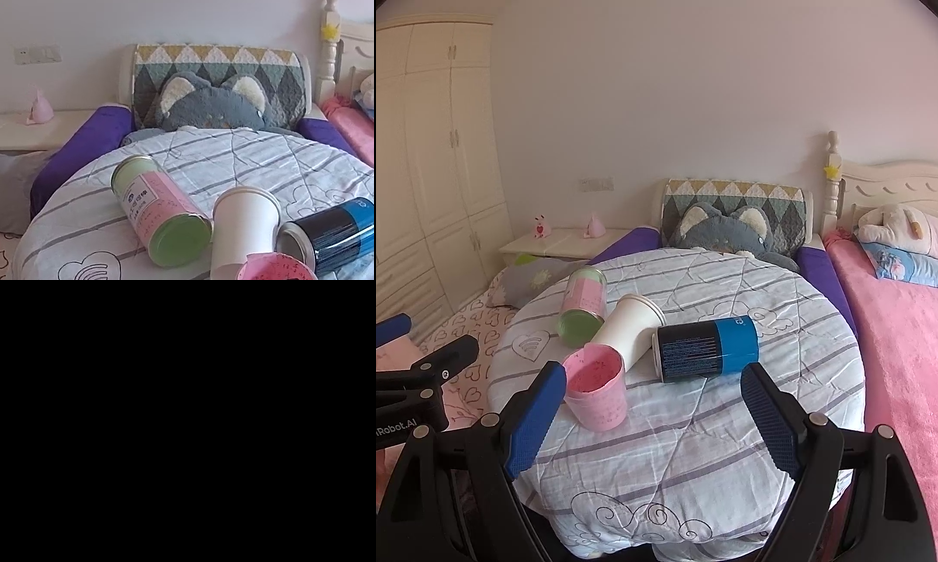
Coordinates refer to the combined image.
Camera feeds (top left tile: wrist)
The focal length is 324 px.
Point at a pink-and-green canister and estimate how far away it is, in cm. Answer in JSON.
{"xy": [160, 219], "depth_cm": 29.2}
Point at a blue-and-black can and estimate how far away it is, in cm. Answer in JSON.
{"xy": [337, 234], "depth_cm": 26.0}
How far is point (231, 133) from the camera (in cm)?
59.5
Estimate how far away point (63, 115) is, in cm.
147.4
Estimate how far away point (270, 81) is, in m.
1.08
